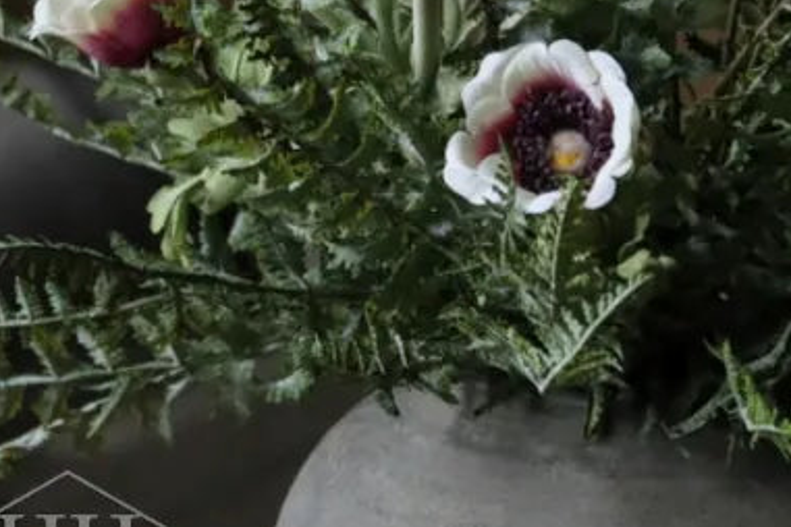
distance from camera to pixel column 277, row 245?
150.2 cm.

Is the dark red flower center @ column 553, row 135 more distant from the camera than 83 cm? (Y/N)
Y.

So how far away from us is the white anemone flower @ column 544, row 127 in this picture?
142.1 cm.

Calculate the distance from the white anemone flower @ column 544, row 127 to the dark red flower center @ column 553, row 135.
0.6 cm.

